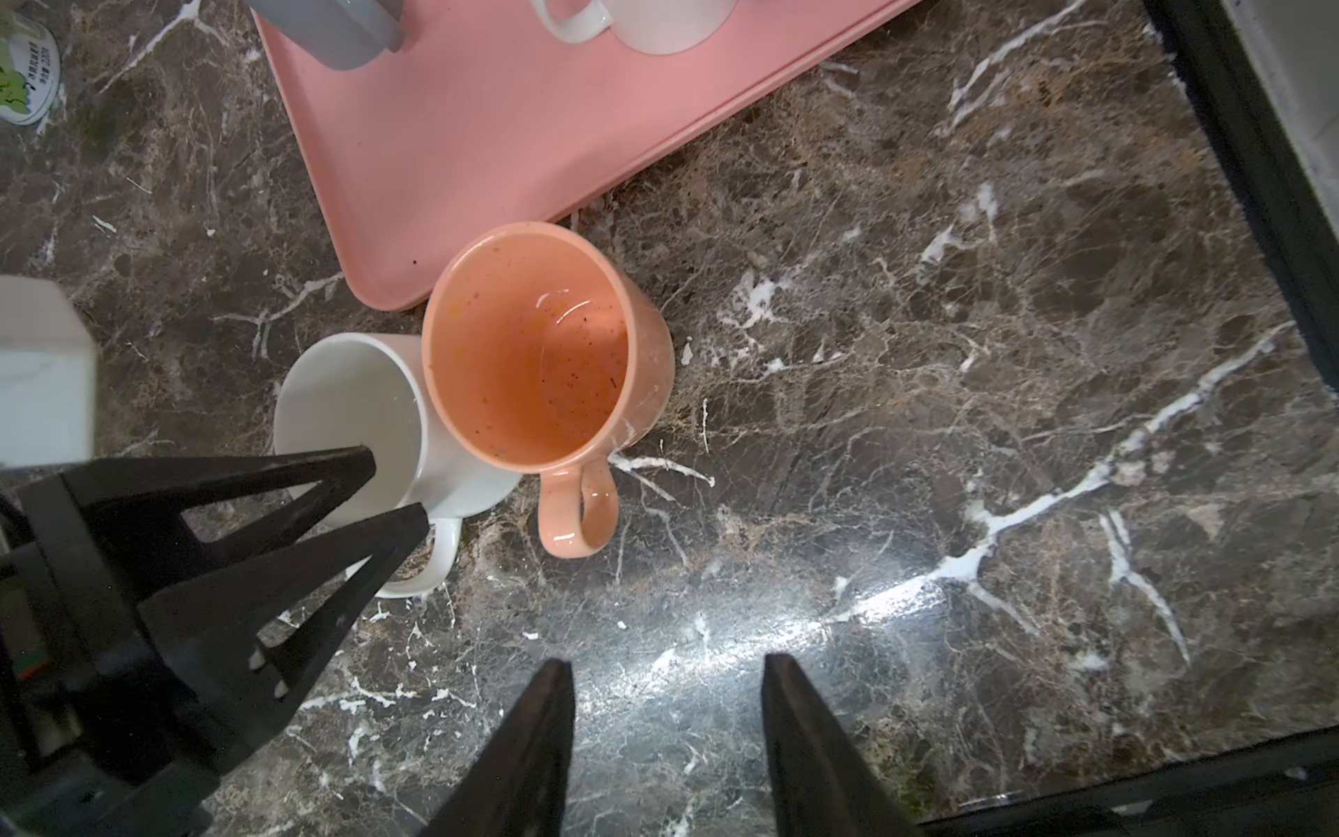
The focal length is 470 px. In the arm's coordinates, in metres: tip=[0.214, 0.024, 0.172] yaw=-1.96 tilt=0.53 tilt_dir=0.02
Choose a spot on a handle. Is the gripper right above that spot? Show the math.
Handle: at (574, 533)
Spot straight below the gripper: (734, 518)
Offset right in the image ≈ -0.054 m
Offset up in the image ≈ 0.009 m (measured parallel to the ground, though from here the point appears below the landing spot)
Image right, in the arm's axes = (cos(yaw), sin(yaw)) = (cos(-1.96), sin(-1.96)) = (-0.379, -0.925)
Image up, in the arm's axes = (-sin(yaw), cos(yaw)) = (0.925, -0.379)
Move = offset right × image right + offset up × image up = -0.054 × (-0.379, -0.925) + 0.009 × (0.925, -0.379) = (0.029, 0.047) m
New position = tip + move = (0.214, 0.024) + (0.029, 0.047) = (0.243, 0.071) m
Length of the move = √(0.029² + 0.047²) = 0.055 m
Lined up (within 0.02 m)? 0.055 ≥ 0.02, so no
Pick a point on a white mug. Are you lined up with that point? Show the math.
White mug: at (356, 390)
Spot straight below the gripper: (734, 518)
Offset right in the image ≈ -0.180 m
Offset up in the image ≈ 0.065 m
Image right, in the arm's axes = (cos(yaw), sin(yaw)) = (cos(-1.96), sin(-1.96)) = (-0.379, -0.925)
Image up, in the arm's axes = (-sin(yaw), cos(yaw)) = (0.925, -0.379)
Move = offset right × image right + offset up × image up = -0.180 × (-0.379, -0.925) + 0.065 × (0.925, -0.379) = (0.128, 0.142) m
New position = tip + move = (0.214, 0.024) + (0.128, 0.142) = (0.342, 0.166) m
Length of the move = √(0.128² + 0.142²) = 0.191 m
Lined up (within 0.02 m)? 0.191 ≥ 0.02, so no
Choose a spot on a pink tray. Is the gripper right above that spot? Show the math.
Pink tray: at (490, 126)
Spot straight below the gripper: (734, 518)
Offset right in the image ≈ -0.143 m
Offset up in the image ≈ 0.216 m
Image right, in the arm's axes = (cos(yaw), sin(yaw)) = (cos(-1.96), sin(-1.96)) = (-0.379, -0.925)
Image up, in the arm's axes = (-sin(yaw), cos(yaw)) = (0.925, -0.379)
Move = offset right × image right + offset up × image up = -0.143 × (-0.379, -0.925) + 0.216 × (0.925, -0.379) = (0.254, 0.050) m
New position = tip + move = (0.214, 0.024) + (0.254, 0.050) = (0.468, 0.074) m
Length of the move = √(0.254² + 0.050²) = 0.259 m
Lined up (within 0.02 m)? 0.259 ≥ 0.02, so no
